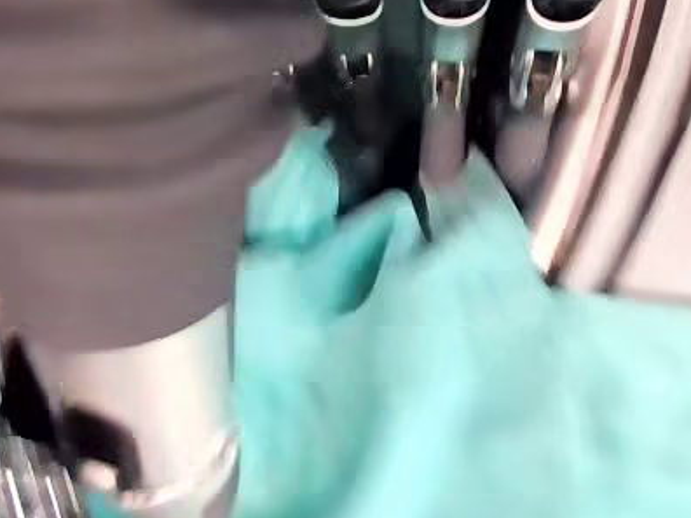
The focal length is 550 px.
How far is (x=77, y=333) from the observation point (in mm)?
65

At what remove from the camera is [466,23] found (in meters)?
0.098

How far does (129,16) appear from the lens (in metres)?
0.041

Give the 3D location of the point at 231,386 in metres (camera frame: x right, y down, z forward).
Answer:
(-0.015, 0.017, 0.076)

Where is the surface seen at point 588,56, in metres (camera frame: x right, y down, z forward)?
(0.053, -0.044, 0.117)

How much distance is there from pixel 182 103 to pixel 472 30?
0.225ft

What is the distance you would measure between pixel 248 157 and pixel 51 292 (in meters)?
0.026

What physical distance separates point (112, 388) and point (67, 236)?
2.2cm

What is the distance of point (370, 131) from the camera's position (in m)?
0.119

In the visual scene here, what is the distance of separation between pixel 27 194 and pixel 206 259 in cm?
1.8

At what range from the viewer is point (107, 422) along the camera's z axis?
0.070 meters

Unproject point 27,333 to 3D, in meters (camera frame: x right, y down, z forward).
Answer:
(-0.037, 0.009, 0.067)

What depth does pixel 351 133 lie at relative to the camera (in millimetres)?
118

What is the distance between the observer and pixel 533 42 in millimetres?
106

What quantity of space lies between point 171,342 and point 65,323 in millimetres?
11

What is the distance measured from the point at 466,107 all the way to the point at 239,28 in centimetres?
8.4

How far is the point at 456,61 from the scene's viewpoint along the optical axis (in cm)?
10.7

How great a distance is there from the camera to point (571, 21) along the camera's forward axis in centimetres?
9.8

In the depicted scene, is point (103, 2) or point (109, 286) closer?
point (103, 2)
